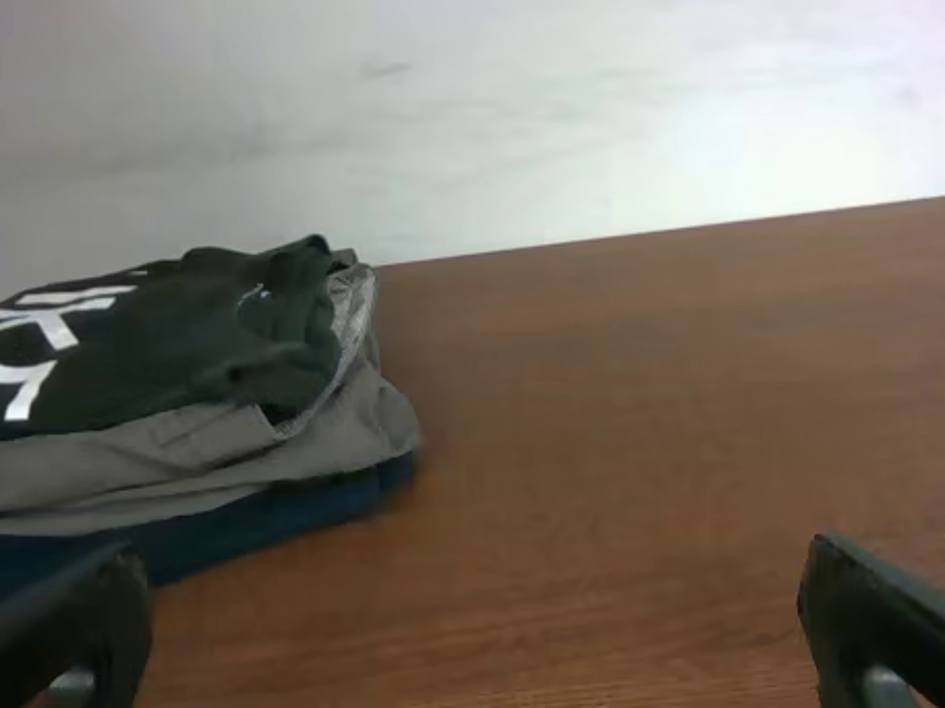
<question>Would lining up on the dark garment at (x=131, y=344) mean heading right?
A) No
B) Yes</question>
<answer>A</answer>
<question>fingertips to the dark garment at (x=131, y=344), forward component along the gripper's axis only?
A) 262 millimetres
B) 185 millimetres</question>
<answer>A</answer>
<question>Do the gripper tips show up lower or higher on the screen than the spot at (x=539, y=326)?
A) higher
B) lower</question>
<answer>B</answer>
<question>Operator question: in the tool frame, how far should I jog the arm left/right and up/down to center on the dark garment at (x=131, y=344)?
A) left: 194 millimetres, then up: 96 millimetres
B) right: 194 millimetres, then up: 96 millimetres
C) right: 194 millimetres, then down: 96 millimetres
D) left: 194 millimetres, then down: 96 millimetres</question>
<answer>D</answer>
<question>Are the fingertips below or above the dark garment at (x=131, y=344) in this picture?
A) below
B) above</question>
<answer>A</answer>
